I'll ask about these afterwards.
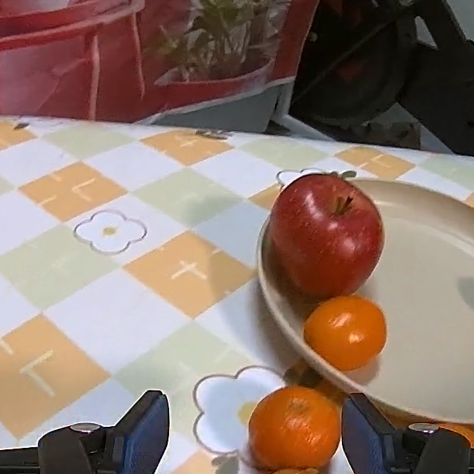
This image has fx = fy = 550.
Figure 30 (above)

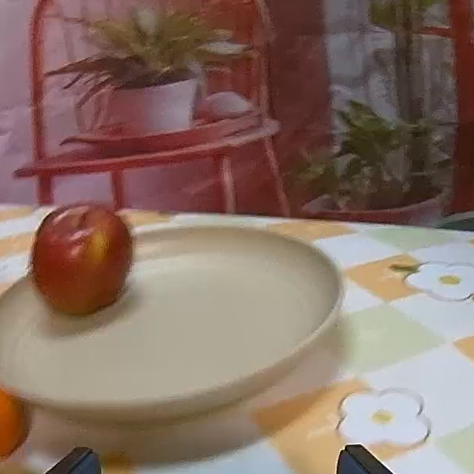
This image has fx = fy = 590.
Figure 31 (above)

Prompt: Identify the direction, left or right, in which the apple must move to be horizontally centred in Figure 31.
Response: right

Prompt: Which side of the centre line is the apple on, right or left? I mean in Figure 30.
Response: right

